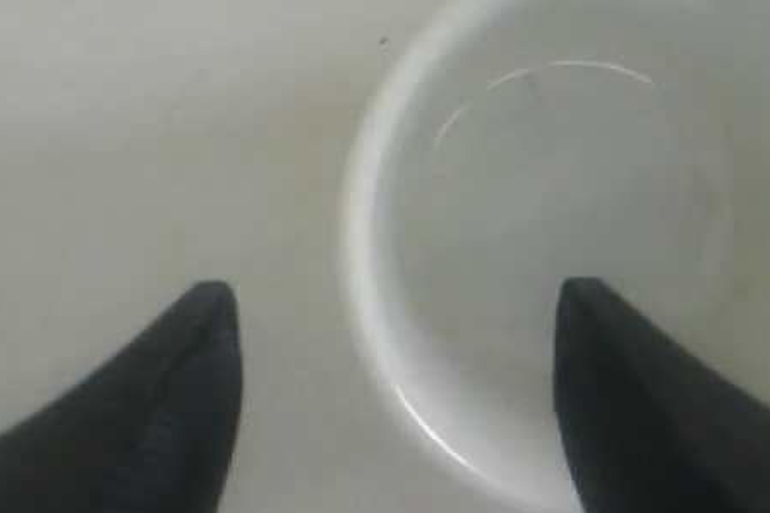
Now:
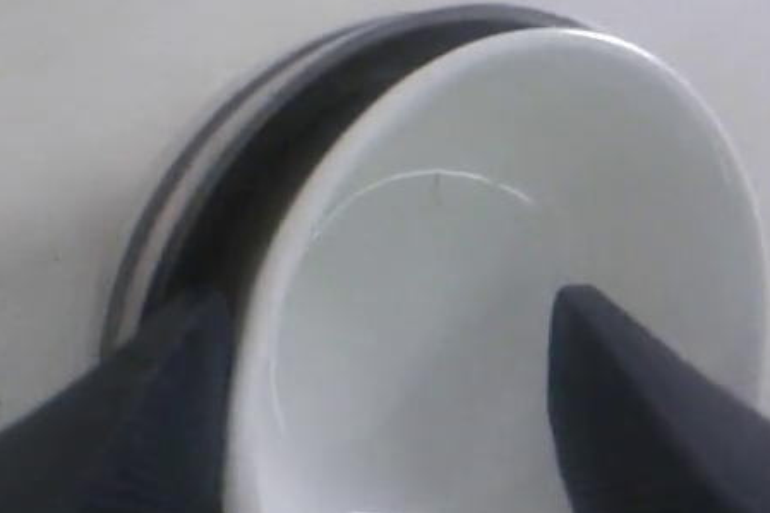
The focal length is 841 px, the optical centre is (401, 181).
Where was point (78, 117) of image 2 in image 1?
out of view
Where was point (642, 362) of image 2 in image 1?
on the gripper
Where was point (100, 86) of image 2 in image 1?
out of view
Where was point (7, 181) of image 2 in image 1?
out of view
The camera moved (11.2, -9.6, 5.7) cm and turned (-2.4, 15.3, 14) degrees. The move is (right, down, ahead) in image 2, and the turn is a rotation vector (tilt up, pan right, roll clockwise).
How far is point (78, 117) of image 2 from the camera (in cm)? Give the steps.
Same point in image 1: out of view, so can't triangulate
Depth by eye ≈ 20.0 cm
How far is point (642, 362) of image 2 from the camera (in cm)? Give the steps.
Same point in image 1: it moves with the camera, so can't triangulate
Depth by eye ≈ 9.9 cm
